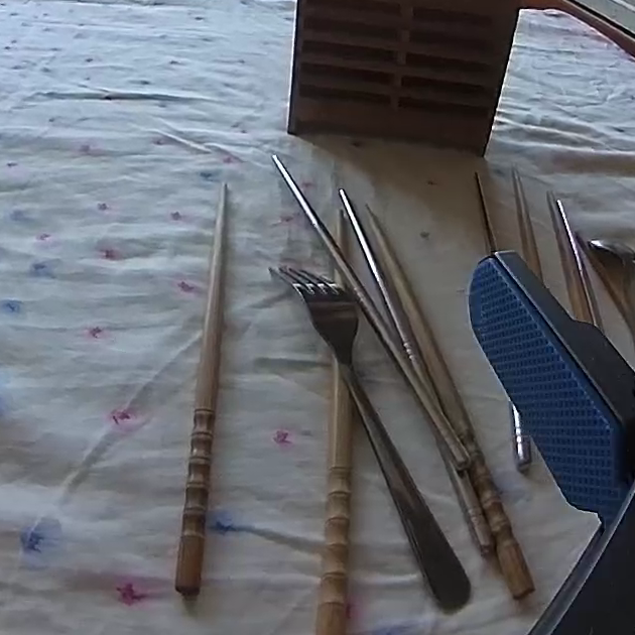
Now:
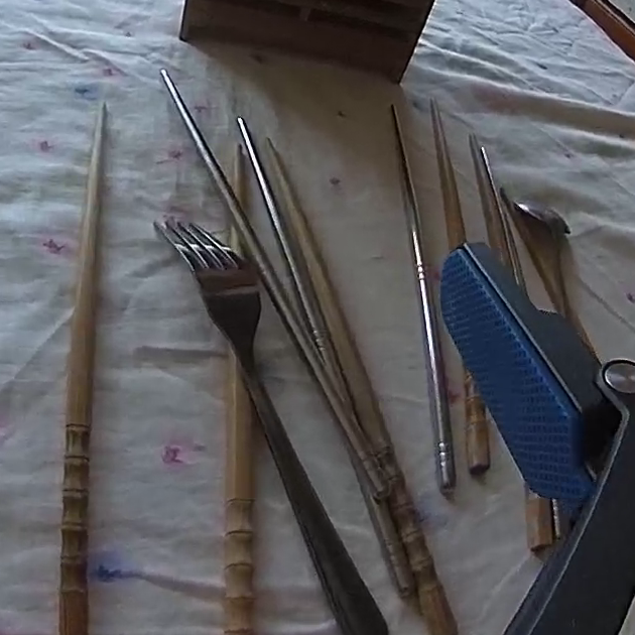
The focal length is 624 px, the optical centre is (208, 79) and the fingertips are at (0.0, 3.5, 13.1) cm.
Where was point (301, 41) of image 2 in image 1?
[394, 128]
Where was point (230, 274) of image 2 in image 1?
[333, 303]
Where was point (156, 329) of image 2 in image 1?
[272, 345]
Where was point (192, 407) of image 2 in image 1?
[300, 403]
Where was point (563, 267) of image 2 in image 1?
[633, 291]
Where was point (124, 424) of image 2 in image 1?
[242, 415]
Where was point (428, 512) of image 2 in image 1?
[507, 487]
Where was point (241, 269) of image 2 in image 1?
[342, 300]
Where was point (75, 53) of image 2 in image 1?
[198, 147]
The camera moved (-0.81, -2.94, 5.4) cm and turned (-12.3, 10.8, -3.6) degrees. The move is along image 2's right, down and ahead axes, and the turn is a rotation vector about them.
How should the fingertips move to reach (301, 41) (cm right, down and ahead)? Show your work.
In image 1: (394, 128)
Lens distortion: too large to triangulate
Depth by eye ~ 36.4 cm
Right of the camera = (x - centre x) * depth / focal length = (301 - 208) * 36.4 / 624 = 5.4 cm
Down from the camera = (y - centre y) * depth / focal length = (41 - 79) * 36.4 / 624 = -2.2 cm
From the fingertips = (right, down, depth) - fingertips = (5.4, -2.2, 36.4) - (0.0, 3.5, 13.1) = (5.4, -5.7, 23.3) cm
Would the fingertips close on that exact spot? no
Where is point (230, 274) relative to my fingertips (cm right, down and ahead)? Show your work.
In image 1: (333, 303)
Lens distortion: too large to triangulate
Depth by eye ~ 21.6 cm
Right of the camera ~ 0.8 cm
Down from the camera ~ 7.0 cm
From the fingertips = (right, down, depth) - fingertips = (0.8, 7.0, 21.6) - (0.0, 3.5, 13.1) = (0.8, 3.5, 8.5) cm
Would the fingertips close on that exact spot? no
